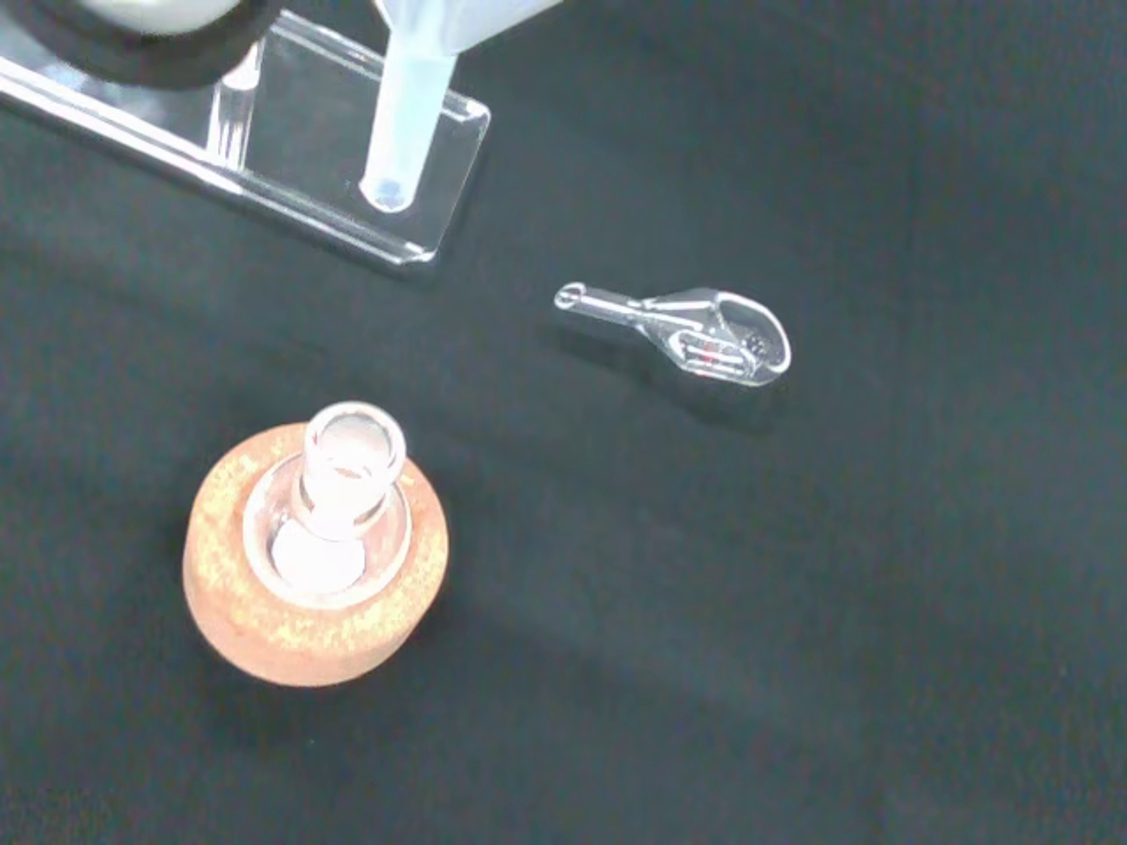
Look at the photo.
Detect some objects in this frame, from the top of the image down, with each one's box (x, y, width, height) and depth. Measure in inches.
clear acrylic stand: [0, 11, 490, 255]; 17.5 in
clear glass weighing funnel: [555, 282, 236, 105]; 18.2 in

